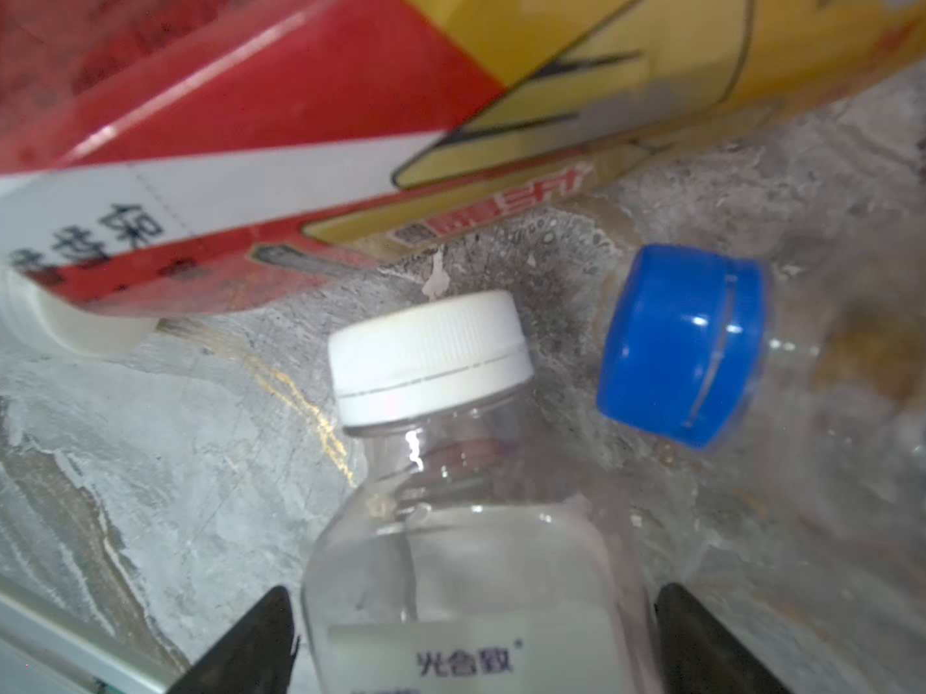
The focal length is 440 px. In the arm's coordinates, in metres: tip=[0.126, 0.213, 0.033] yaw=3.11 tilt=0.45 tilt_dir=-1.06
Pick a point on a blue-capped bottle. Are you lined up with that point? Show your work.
Blue-capped bottle: at (684, 343)
Where the gripper would land: (489, 554)
Gap right in the image ≈ 0.036 m
Gap up in the image ≈ 0.055 m
Image right, in the arm's axes = (cos(yaw), sin(yaw)) = (cos(3.11), sin(3.11)) = (-1.000, 0.032)
Image up, in the arm's axes = (-sin(yaw), cos(yaw)) = (-0.032, -1.000)
Move = gap right × image right + gap up × image up = 0.036 × (-1.000, 0.032) + 0.055 × (-0.032, -1.000) = (-0.038, -0.054) m
Goal = tip + move = (0.126, 0.213) + (-0.038, -0.054) = (0.088, 0.159) m
Length of the move = √((-0.038)² + (-0.054)²) = 0.066 m
Lined up (within 0.02 m)? 0.066 ≥ 0.02, so no
